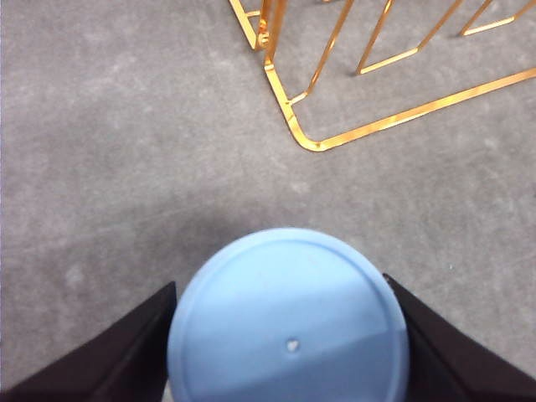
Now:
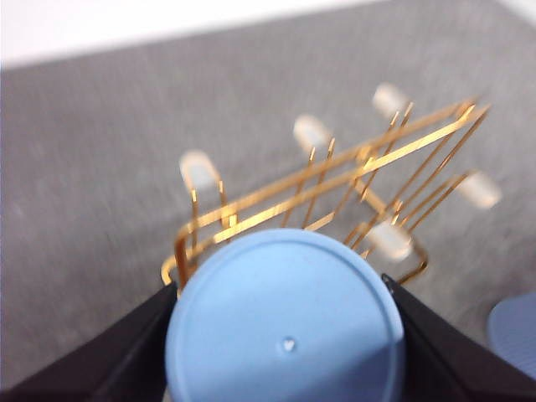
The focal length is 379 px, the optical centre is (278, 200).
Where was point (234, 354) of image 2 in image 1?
moved
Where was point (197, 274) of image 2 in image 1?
moved
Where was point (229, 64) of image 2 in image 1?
out of view
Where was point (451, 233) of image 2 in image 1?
out of view
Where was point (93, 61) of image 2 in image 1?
out of view
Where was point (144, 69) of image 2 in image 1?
out of view
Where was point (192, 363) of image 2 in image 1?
moved
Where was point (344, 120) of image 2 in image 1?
out of view
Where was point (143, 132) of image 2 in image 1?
out of view
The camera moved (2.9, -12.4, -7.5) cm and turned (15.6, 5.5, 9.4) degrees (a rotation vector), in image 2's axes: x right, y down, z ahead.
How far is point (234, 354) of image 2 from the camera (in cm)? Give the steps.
In image 1: it moved, so can't triangulate
Estimated depth ~ 9.0 cm
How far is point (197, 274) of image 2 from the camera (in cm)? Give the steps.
In image 1: it moved, so can't triangulate
Estimated depth ~ 9.7 cm
